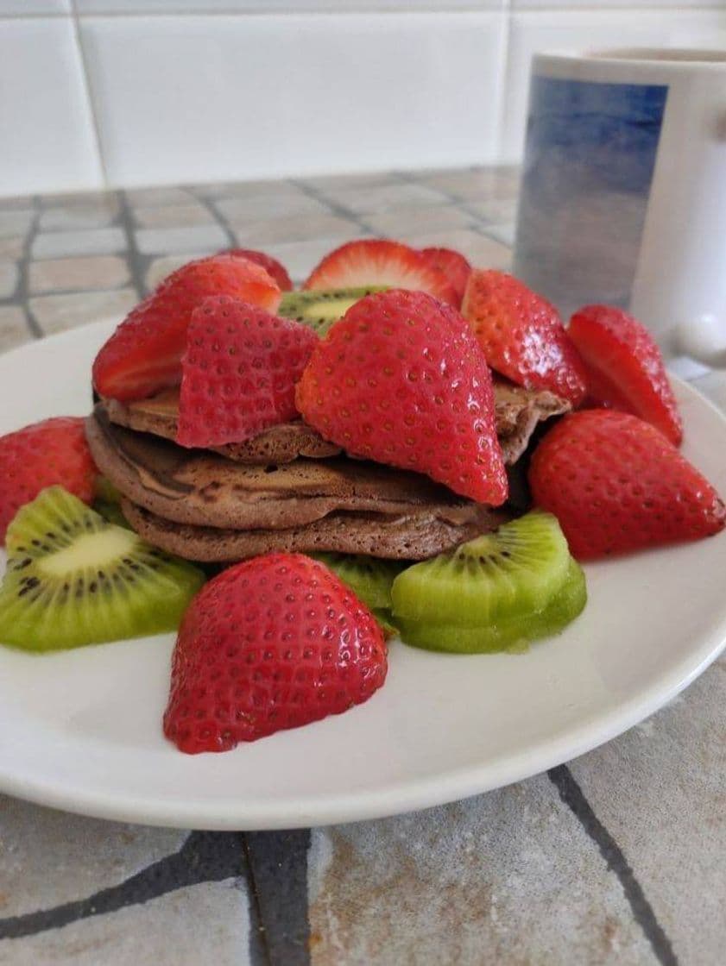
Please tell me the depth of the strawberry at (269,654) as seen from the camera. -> 225 mm
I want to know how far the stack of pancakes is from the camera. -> 256 mm
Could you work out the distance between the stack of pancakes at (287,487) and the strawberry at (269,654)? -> 42 mm
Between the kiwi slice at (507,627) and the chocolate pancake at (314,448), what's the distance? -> 53 mm
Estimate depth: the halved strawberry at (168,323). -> 271 mm
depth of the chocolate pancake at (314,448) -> 258 mm
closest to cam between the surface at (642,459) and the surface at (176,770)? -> The surface at (176,770)
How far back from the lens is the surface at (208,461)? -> 264 mm
